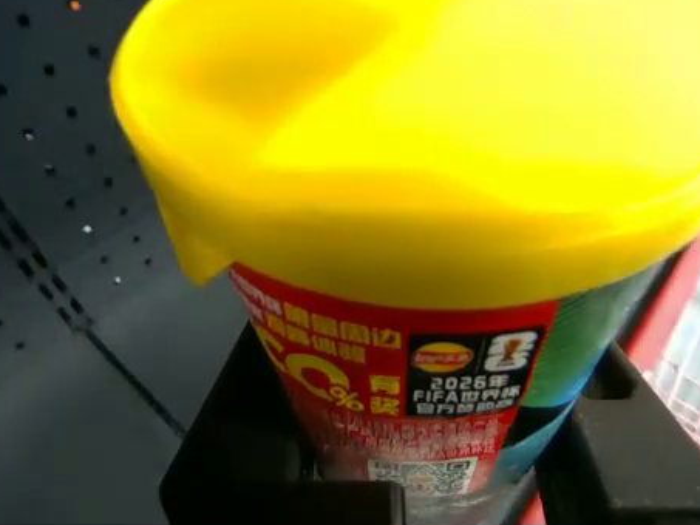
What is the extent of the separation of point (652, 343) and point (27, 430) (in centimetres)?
40.8

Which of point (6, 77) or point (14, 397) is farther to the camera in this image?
point (14, 397)

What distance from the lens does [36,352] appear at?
1.085 feet

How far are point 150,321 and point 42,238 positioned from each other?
8.6 cm

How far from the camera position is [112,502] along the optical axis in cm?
28.0

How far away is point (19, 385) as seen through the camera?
1.074ft

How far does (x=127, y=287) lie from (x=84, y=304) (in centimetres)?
3.0

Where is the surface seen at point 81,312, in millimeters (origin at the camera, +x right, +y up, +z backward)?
(-177, -33, -341)

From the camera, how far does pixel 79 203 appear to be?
315 millimetres

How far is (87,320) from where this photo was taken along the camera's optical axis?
1.129 feet

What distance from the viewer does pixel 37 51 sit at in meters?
0.260

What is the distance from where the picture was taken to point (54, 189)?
301 mm

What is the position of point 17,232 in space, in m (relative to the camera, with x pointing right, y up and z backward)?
(-0.190, 0.017, -0.298)

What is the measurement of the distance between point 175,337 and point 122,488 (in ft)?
0.321

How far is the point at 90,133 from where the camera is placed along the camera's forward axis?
11.77 inches

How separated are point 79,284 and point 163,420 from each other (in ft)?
0.346

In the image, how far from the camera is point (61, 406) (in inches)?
12.59

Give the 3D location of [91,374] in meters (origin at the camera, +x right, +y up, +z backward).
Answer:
(-0.166, -0.073, -0.333)

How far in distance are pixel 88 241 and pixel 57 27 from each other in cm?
12.7

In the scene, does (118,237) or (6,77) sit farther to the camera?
(118,237)
